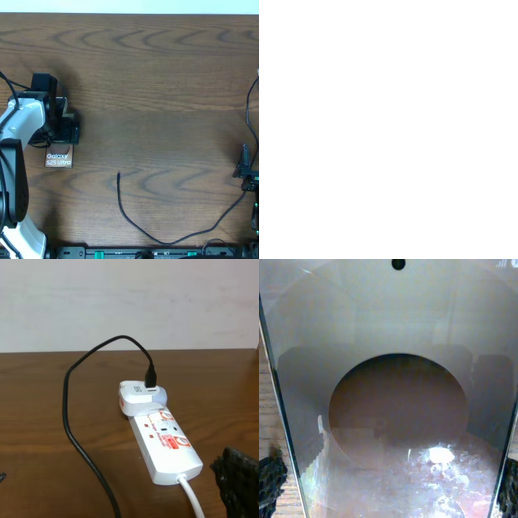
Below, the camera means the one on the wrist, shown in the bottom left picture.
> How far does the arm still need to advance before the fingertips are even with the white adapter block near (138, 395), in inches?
9.3 in.
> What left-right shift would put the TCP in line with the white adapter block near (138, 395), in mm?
Right: 60 mm.
